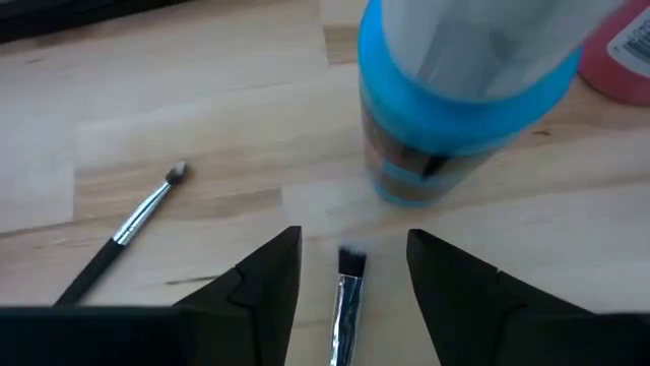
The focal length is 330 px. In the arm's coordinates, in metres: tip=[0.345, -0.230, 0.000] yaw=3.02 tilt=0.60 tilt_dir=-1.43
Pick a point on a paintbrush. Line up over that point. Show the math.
Paintbrush: pixel (348, 295)
Spot straight below the gripper: (360, 243)
Offset right in the image: about -0.005 m
Offset up in the image: about -0.019 m
Image right, in the arm's axes = (cos(yaw), sin(yaw)) = (cos(3.02), sin(3.02)) = (-0.993, 0.121)
Image up, in the arm's axes = (-sin(yaw), cos(yaw)) = (-0.121, -0.993)
Move = offset right * image right + offset up * image up = -0.005 * (-0.993, 0.121) + (-0.019) * (-0.121, -0.993) = (0.007, 0.018) m
Target = tip + move = (0.345, -0.230) + (0.007, 0.018) = (0.352, -0.212) m
Length of the move = sqrt(0.007^2 + 0.018^2) = 0.019 m
Lined up already (within 0.02 m)? 0.019 < 0.02, so yes
